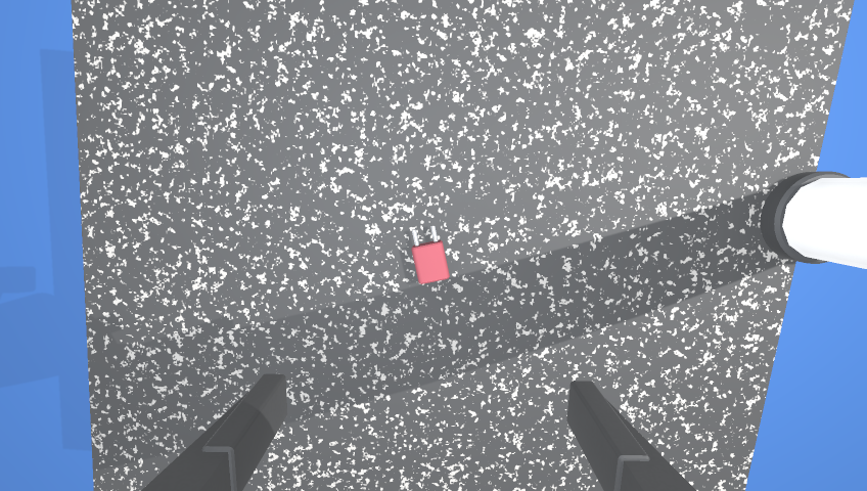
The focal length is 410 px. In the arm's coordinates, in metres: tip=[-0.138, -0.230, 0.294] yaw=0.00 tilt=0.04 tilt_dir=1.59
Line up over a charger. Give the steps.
Charger: pixel (429, 259)
Where the gripper would land: (431, 253)
Gap right in the image ≈ -0.002 m
Gap up in the image ≈ -0.006 m
Image right, in the arm's axes = (cos(yaw), sin(yaw)) = (cos(0.00), sin(0.00)) = (1.000, 0.000)
Image up, in the arm's axes = (-sin(yaw), cos(yaw)) = (0.000, 1.000)
Move = gap right · image right + gap up · image up = -0.002 · (1.000, 0.000) + (-0.006) · (0.000, 1.000) = (-0.002, -0.006) m
Goal = tip + move = (-0.138, -0.230) + (-0.002, -0.006) = (-0.140, -0.236) m
Length of the move = √((-0.002)² + (-0.006)²) = 0.006 m
Lined up already (within 0.02 m)? 0.006 < 0.02, so yes
